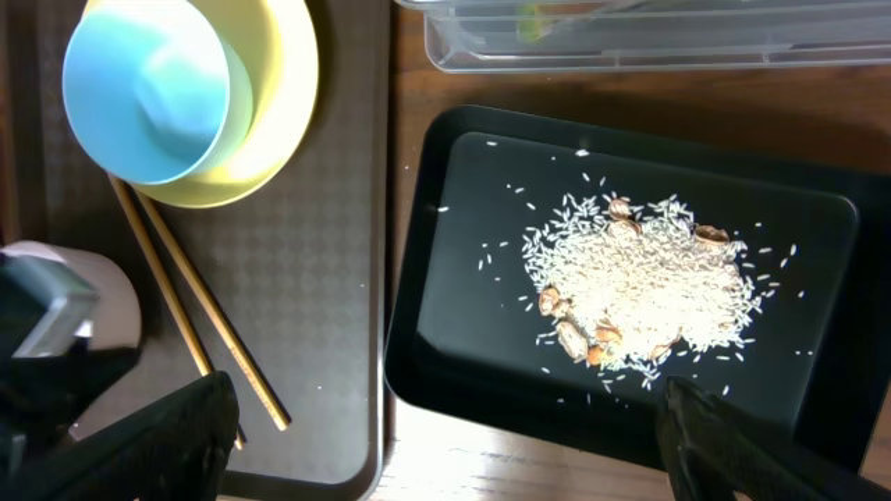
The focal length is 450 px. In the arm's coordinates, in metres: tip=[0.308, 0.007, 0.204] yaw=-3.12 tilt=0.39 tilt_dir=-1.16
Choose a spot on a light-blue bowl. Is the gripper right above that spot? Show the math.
Light-blue bowl: pixel (156, 82)
Where the gripper would land: (492, 279)
Gap right in the picture ≈ -0.244 m
Gap up in the picture ≈ 0.139 m
Picture right, in the arm's axes = (cos(yaw), sin(yaw)) = (cos(-3.12), sin(-3.12)) = (-1.000, -0.022)
Picture up, in the arm's axes = (-sin(yaw), cos(yaw)) = (0.022, -1.000)
Move = gap right × picture right + gap up × picture up = -0.244 × (-1.000, -0.022) + 0.139 × (0.022, -1.000) = (0.247, -0.134) m
Goal = tip + move = (0.308, 0.007) + (0.247, -0.134) = (0.555, -0.127) m
Length of the move = √(0.247² + (-0.134)²) = 0.281 m
Lined up (within 0.02 m)? 0.281 ≥ 0.02, so no
